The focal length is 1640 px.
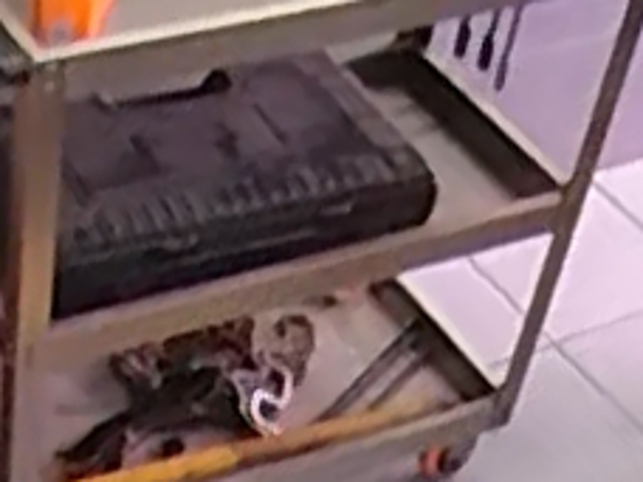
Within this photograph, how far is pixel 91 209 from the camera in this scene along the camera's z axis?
1.687 meters

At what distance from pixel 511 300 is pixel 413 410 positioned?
39.9 centimetres

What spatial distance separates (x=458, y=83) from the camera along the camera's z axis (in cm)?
207.0

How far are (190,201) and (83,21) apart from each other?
0.353m

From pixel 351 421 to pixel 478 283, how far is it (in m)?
0.443

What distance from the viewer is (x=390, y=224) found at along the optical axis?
71.21 inches

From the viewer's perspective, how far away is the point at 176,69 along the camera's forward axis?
5.957 ft

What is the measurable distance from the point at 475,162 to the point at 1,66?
77.1cm

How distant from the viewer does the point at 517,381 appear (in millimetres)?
2188

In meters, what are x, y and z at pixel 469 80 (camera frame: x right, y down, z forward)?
(0.180, -0.197, 2.071)

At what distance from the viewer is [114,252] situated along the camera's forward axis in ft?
5.528

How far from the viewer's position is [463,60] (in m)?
2.073

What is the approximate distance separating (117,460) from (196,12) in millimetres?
618

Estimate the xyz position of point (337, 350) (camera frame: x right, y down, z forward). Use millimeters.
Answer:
(20, 150, 2247)

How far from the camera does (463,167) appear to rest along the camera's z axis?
2010mm

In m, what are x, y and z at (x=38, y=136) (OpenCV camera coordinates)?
(-0.254, -0.094, 1.460)

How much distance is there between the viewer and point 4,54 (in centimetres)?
138.7

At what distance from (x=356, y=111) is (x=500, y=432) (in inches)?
24.01
